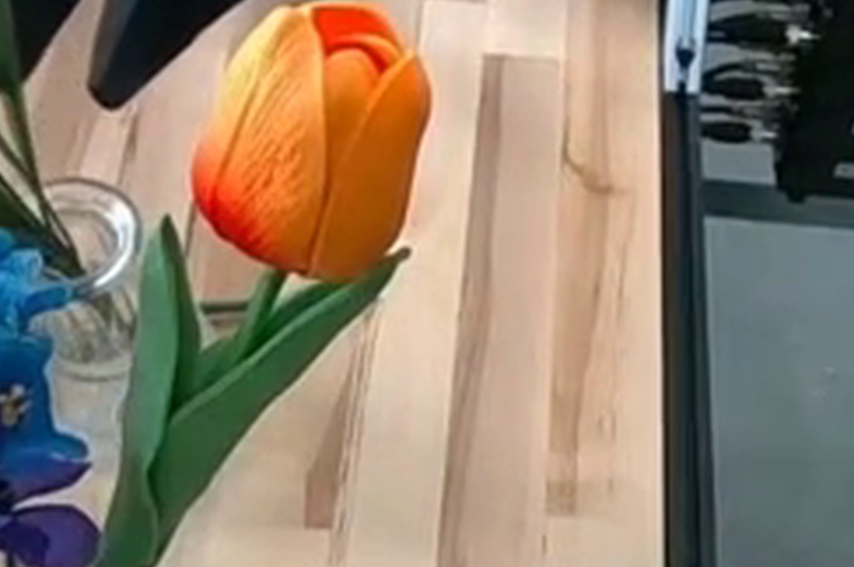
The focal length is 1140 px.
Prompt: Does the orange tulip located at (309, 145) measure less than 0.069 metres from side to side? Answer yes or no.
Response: Yes.

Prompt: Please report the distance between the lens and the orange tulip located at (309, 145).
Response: 17.0 centimetres.

